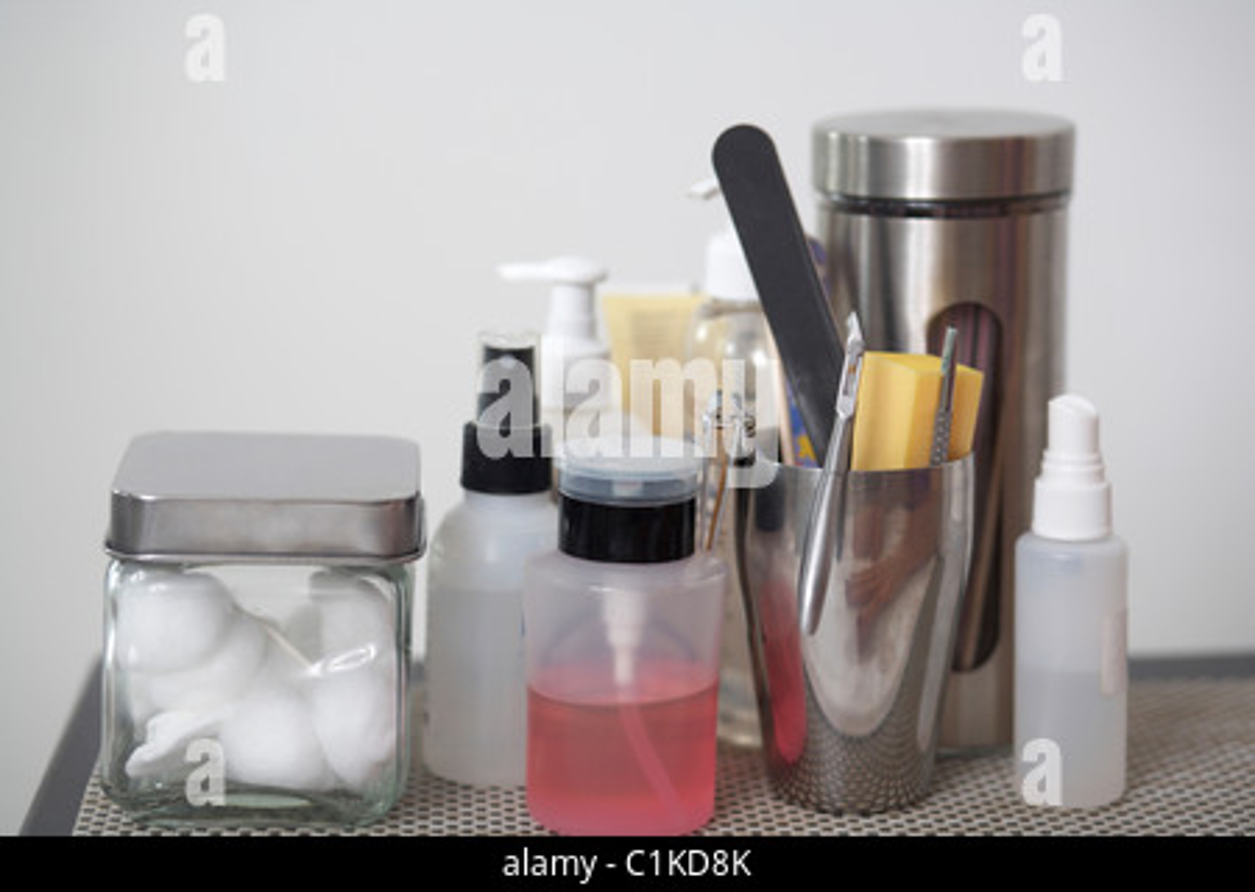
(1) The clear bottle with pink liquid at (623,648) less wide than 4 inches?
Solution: yes
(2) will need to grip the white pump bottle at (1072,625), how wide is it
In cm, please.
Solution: Probably around 3.6 centimeters.
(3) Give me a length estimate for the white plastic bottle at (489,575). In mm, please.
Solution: Roughly 151 millimeters.
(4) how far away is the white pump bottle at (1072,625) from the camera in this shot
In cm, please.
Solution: Estimated at 93.4 centimeters.
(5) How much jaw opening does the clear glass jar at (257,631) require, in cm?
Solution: I'd estimate 9.7 centimeters.
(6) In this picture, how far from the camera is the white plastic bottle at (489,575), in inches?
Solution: About 37.2 inches.
